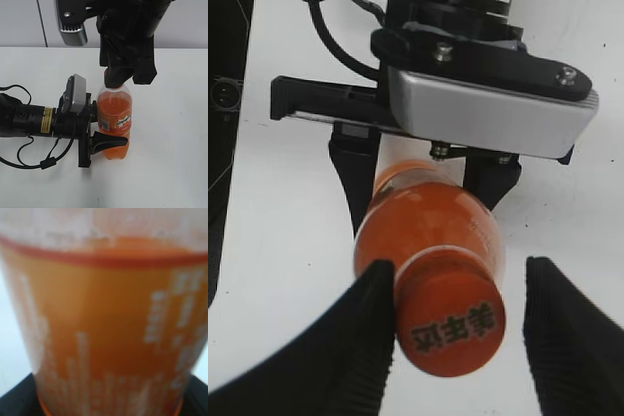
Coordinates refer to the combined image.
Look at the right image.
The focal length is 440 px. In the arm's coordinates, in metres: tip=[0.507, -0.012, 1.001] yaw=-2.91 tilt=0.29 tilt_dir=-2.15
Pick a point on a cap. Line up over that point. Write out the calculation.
Cap: at (450, 324)
Going straight down, the gripper lands at: (463, 292)
Error right in the picture ≈ -0.006 m
Error up in the picture ≈ -0.004 m
Picture right, in the arm's axes = (cos(yaw), sin(yaw)) = (cos(-2.91), sin(-2.91)) = (-0.973, -0.230)
Picture up, in the arm's axes = (-sin(yaw), cos(yaw)) = (0.230, -0.973)
Move = error right × picture right + error up × picture up = -0.006 × (-0.973, -0.230) + (-0.004) × (0.230, -0.973) = (0.005, 0.005) m
Target = tip + move = (0.507, -0.012) + (0.005, 0.005) = (0.512, -0.007) m
Distance to move = √(0.005² + 0.005²) = 0.007 m
Lined up already (within 0.02 m)? 0.007 < 0.02, so yes
